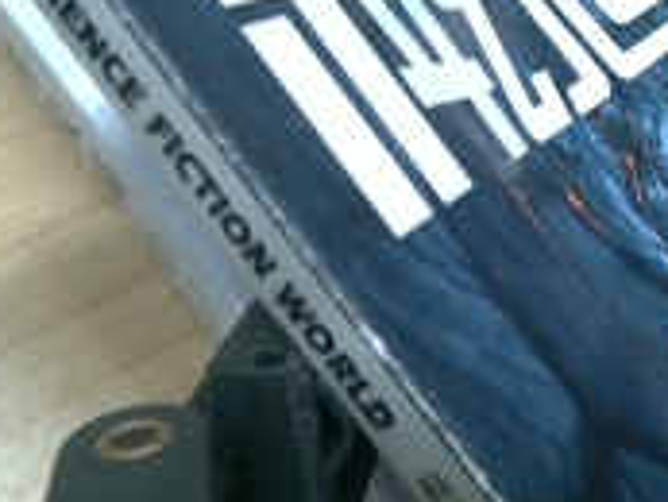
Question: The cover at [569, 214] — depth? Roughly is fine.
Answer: 12 cm

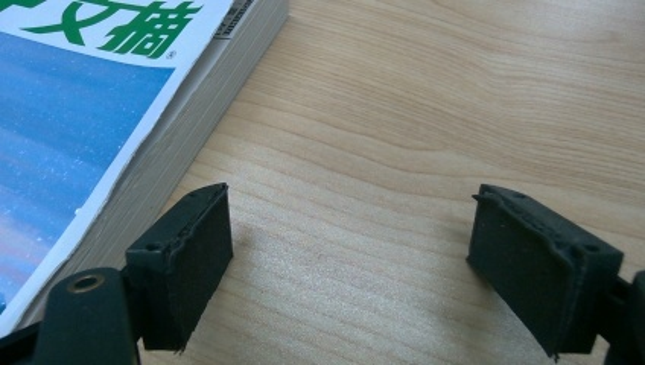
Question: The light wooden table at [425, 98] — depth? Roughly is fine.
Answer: 13 cm

